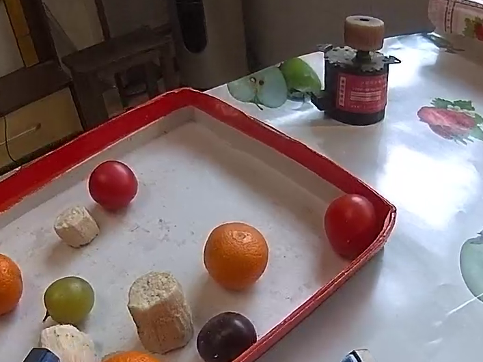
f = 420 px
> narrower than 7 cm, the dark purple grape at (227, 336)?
Yes
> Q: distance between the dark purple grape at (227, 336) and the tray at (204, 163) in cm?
15.6 cm or so.
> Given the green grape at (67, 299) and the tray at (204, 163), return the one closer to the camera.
Looks like the green grape.
